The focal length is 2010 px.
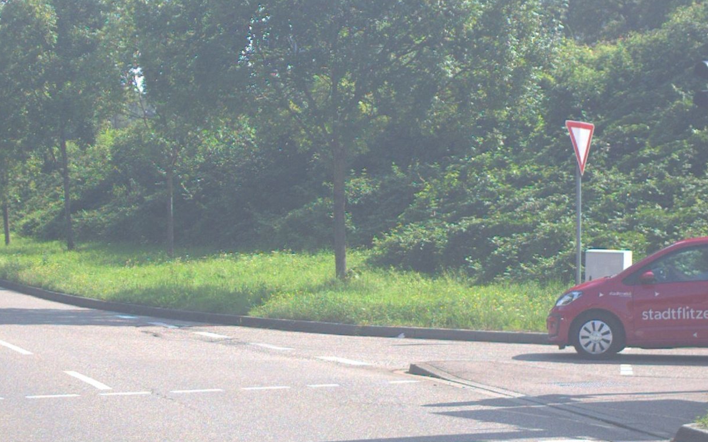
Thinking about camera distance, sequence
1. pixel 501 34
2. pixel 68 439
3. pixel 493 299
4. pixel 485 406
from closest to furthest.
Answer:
pixel 68 439, pixel 485 406, pixel 493 299, pixel 501 34

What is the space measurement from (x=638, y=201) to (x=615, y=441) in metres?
20.3

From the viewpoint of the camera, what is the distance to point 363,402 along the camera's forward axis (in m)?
17.4

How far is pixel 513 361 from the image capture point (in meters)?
23.2

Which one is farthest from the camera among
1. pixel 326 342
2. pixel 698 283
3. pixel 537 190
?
pixel 537 190

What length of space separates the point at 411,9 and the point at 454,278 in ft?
17.1

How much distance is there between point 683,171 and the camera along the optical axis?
3572cm

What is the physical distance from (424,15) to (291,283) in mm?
6820

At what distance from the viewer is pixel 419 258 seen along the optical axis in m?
38.9

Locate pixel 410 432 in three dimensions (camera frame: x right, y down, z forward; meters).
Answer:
(0.42, 1.58, 15.01)

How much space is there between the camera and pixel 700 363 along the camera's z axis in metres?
23.2

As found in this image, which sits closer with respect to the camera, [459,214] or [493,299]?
[493,299]

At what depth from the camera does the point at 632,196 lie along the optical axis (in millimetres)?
34785

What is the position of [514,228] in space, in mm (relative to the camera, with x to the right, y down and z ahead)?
(2856, 141, 35920)

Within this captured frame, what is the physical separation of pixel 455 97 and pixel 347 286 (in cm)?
397

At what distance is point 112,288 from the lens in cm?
3770

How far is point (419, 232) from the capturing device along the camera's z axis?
3892cm

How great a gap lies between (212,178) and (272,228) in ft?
17.8

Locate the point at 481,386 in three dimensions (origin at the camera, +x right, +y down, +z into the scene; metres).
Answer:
(1.20, 1.55, 18.91)

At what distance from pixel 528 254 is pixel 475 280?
1.16m

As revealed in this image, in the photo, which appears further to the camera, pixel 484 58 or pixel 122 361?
pixel 484 58

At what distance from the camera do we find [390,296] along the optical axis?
3213 centimetres

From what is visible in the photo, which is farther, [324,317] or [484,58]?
[484,58]
